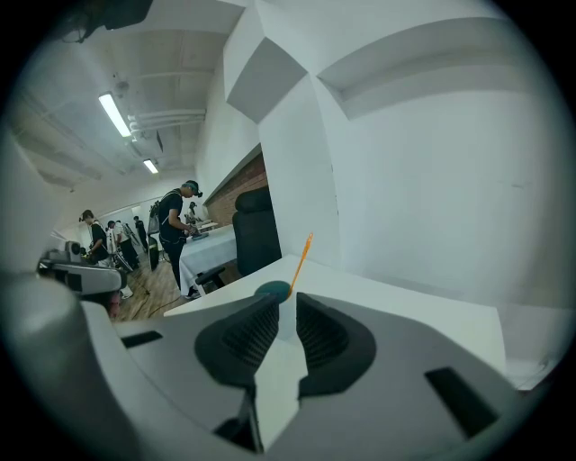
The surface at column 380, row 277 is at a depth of 0.531 meters.
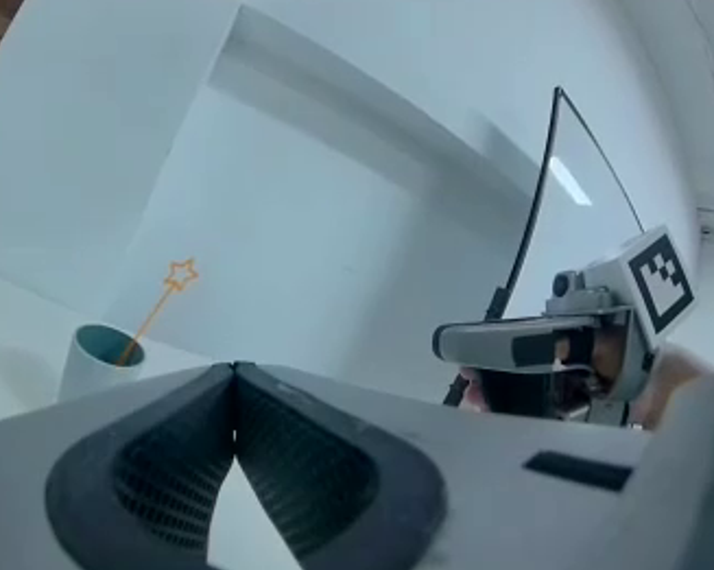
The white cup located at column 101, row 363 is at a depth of 0.247 meters.
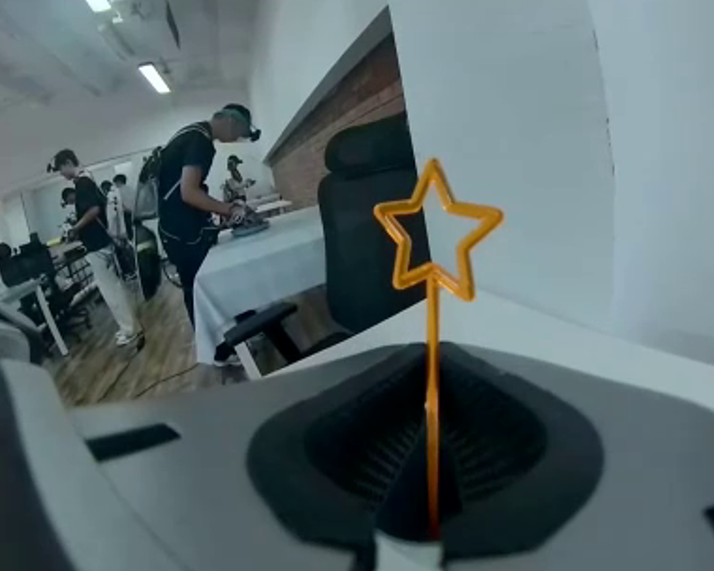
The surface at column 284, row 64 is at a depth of 1.535 meters.
